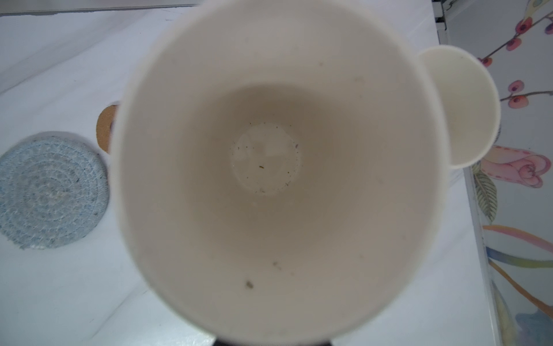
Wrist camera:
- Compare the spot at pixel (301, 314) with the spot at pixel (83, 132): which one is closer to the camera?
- The spot at pixel (301, 314) is closer.
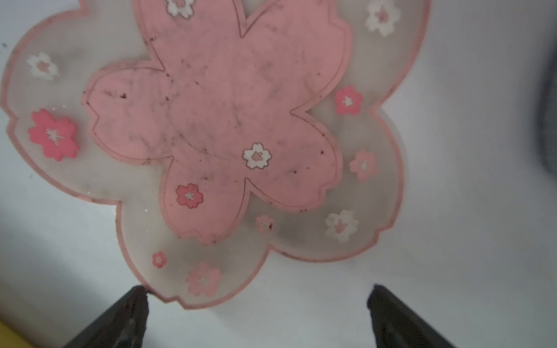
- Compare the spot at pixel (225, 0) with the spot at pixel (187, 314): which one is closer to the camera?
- The spot at pixel (225, 0) is closer.
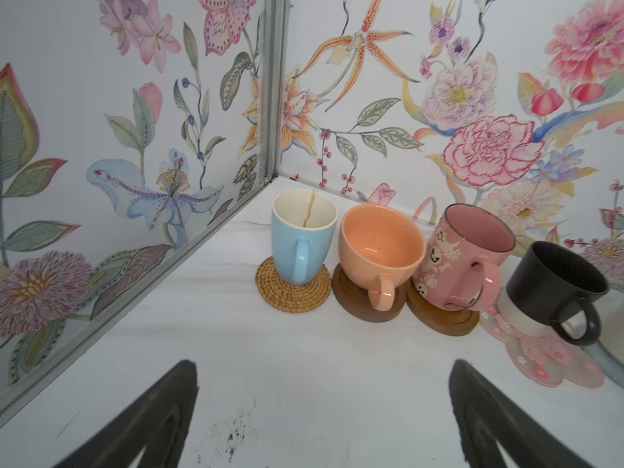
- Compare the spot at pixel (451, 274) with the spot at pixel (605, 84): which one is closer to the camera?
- The spot at pixel (451, 274) is closer.
